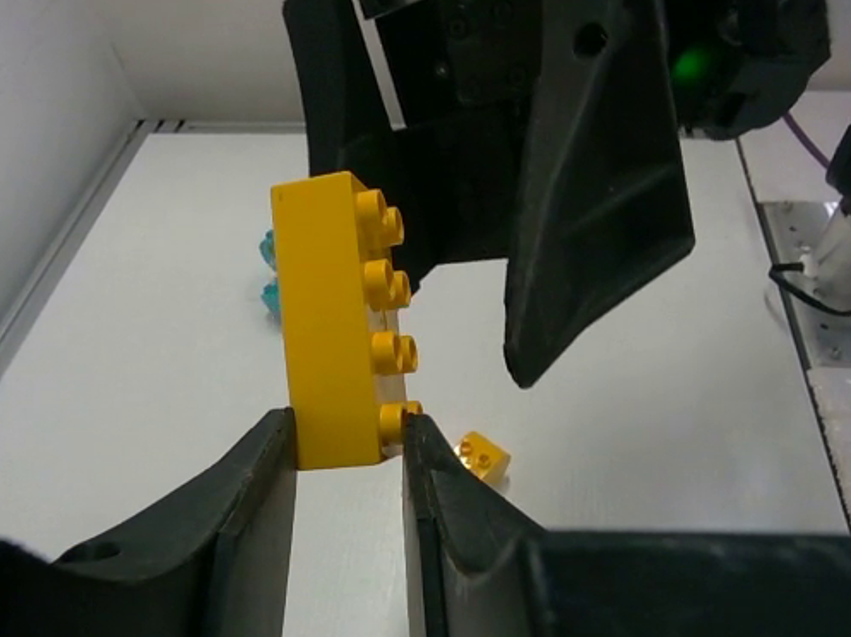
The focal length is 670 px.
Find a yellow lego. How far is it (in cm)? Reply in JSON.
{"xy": [336, 226], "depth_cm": 14.6}
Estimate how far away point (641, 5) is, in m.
0.161
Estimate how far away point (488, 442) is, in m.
0.493
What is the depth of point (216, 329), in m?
0.625
